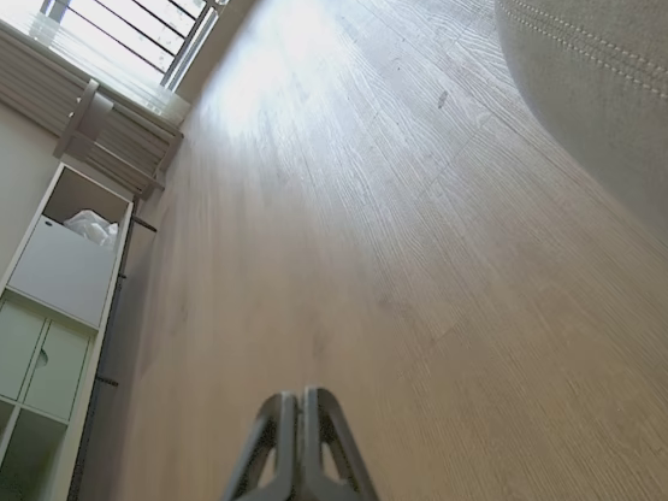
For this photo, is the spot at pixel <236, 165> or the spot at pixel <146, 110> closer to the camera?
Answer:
the spot at pixel <236, 165>
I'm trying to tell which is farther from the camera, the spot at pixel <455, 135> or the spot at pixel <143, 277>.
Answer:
the spot at pixel <143, 277>
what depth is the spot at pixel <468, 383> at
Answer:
~2.4 feet
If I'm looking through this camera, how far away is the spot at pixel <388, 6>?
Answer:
~5.3 feet
